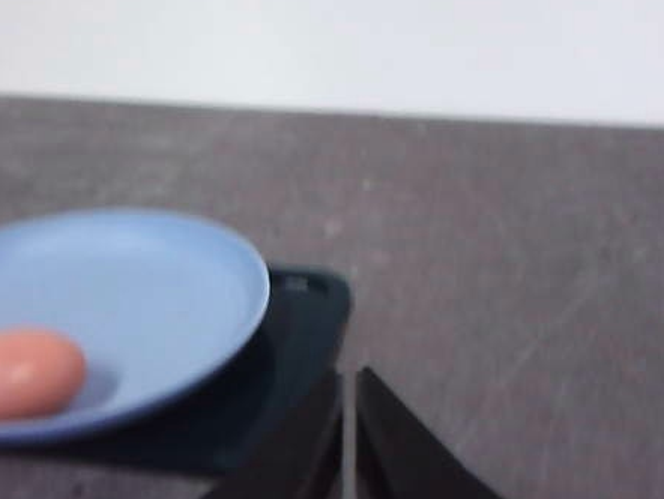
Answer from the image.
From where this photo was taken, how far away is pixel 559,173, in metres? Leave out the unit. 0.586
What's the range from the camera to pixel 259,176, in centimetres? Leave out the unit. 57.5
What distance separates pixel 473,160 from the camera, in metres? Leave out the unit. 0.615
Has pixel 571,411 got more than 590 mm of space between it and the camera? no
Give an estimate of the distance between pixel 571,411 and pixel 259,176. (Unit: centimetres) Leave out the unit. 33.5
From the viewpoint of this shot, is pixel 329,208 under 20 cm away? no
